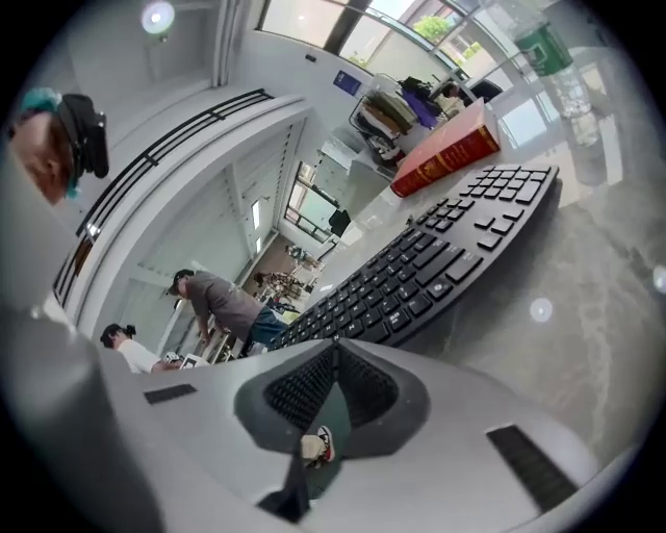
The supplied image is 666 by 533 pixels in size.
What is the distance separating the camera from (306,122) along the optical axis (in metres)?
2.547

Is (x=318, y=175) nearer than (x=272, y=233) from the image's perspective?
Yes

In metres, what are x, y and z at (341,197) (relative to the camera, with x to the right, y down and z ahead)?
(0.130, -1.485, 3.405)

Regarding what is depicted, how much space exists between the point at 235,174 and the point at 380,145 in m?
2.306

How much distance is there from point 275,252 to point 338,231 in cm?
289.0

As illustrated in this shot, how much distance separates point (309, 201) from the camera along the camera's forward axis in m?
4.637

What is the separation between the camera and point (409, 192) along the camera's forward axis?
35.7 centimetres

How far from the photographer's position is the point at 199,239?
7.964 feet

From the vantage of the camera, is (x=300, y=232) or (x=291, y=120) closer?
(x=291, y=120)

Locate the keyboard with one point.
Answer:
(437, 259)

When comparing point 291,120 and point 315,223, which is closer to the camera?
point 291,120

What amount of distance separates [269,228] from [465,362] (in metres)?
5.631

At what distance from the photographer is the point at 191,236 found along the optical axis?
2180 mm

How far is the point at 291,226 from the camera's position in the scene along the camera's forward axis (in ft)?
16.213

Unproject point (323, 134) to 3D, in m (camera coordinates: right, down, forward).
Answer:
(-0.262, -2.584, 2.660)

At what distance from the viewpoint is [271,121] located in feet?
5.948

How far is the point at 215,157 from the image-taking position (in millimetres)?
1413

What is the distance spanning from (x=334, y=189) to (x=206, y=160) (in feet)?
8.257
